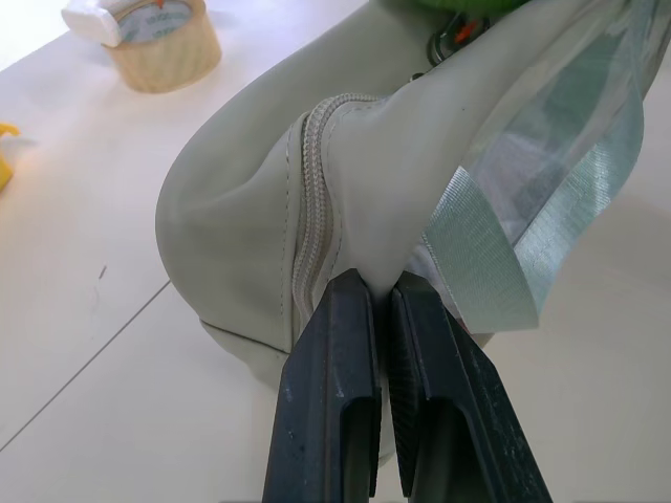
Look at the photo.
Relative to the camera, the spot at pixel (176, 209) sits at a depth of twelve centimetres.
When the spot at pixel (440, 152) and the pouch seen at (242, 178) are compared by camera distance, the farther is the pouch seen at (242, 178).
When the spot at pixel (514, 291) and the spot at pixel (0, 204) are compared by camera distance, the farther is the spot at pixel (0, 204).
The pouch seen at (242, 178) lies at a distance from the spot at pixel (514, 291) of about eight centimetres.
The spot at pixel (439, 254) appears at a camera distance of eleven centimetres.
Of the spot at pixel (392, 53) and the spot at pixel (316, 271), the one with the larger depth is the spot at pixel (392, 53).
Between the spot at pixel (440, 152) and the spot at pixel (439, 254), the distance is three centimetres.
